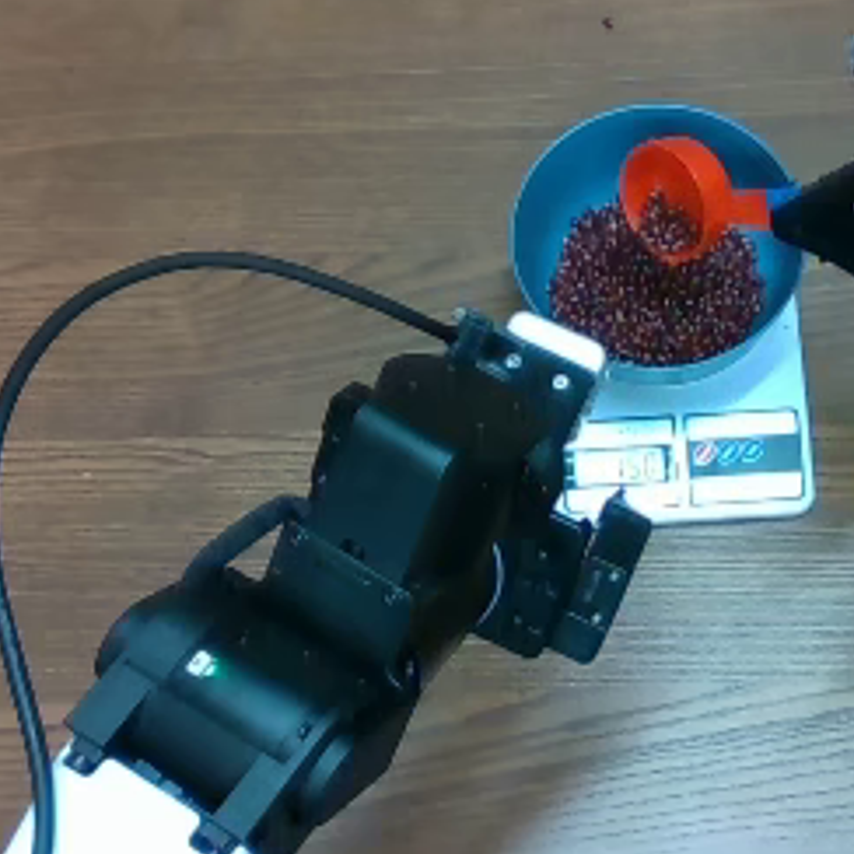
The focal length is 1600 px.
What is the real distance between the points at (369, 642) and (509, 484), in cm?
6.8
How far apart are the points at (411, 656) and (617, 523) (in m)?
0.136
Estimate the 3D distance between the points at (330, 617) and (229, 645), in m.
0.045
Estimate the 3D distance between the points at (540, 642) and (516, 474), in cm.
13.6
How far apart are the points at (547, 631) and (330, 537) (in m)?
0.152
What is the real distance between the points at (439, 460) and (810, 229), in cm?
35.7
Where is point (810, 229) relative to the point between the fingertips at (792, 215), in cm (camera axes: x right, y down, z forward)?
0.7, 0.9, -1.2
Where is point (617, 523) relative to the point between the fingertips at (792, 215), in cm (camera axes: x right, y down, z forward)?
-8.6, 15.0, -15.7
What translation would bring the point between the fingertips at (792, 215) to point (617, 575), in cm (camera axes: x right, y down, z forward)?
-8.6, 17.1, -15.7
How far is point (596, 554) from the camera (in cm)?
65.2
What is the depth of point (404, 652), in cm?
53.8
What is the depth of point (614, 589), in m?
0.650
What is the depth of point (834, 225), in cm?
79.4
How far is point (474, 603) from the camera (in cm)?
58.9
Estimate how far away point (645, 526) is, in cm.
64.5
